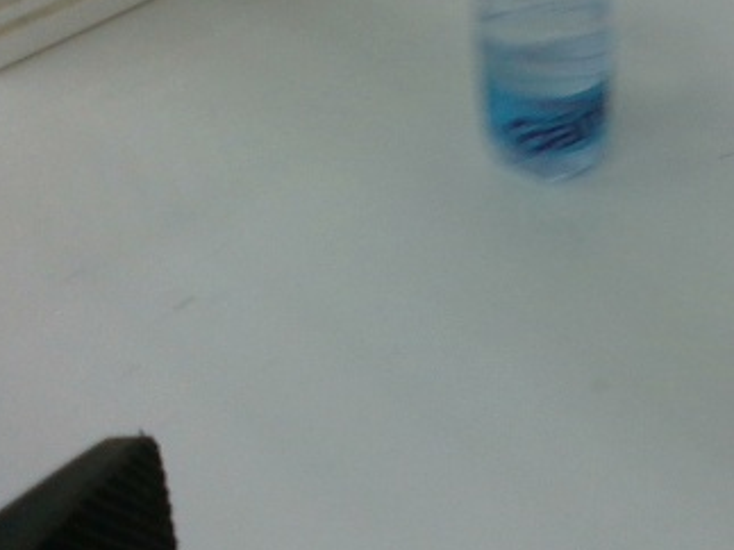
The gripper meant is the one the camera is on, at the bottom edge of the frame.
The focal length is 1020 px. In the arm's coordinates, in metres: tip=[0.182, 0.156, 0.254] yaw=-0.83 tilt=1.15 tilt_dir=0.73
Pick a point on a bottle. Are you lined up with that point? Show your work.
Bottle: pixel (546, 28)
Going straight down, the gripper lands: below the image
Error right in the image: about 0.009 m
Error up in the image: about 0.340 m
Image right, in the arm's axes = (cos(yaw), sin(yaw)) = (cos(-0.83), sin(-0.83)) = (0.675, -0.738)
Image up, in the arm's axes = (-sin(yaw), cos(yaw)) = (0.738, 0.675)
Move = error right * image right + error up * image up = 0.009 * (0.675, -0.738) + 0.340 * (0.738, 0.675) = (0.257, 0.223) m
Target = tip + move = (0.182, 0.156) + (0.257, 0.223) = (0.439, 0.379) m
Distance to move = sqrt(0.257^2 + 0.223^2) = 0.340 m
Lined up (within 0.02 m)? 0.340 >= 0.02, so no
